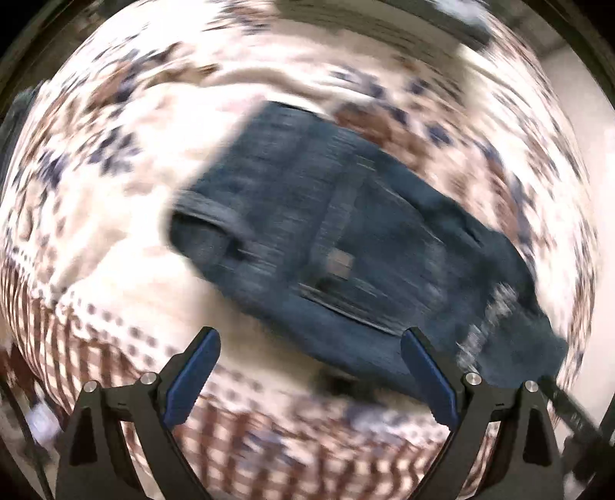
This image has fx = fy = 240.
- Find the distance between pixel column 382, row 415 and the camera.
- Around 17.1cm.
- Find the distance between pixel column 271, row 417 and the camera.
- Around 15.7cm.
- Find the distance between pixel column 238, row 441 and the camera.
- Around 15.0cm.
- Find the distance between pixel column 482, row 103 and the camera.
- Around 23.3cm.
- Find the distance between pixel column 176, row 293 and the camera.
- Around 16.2cm.
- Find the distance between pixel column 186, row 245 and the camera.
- Around 12.1cm.
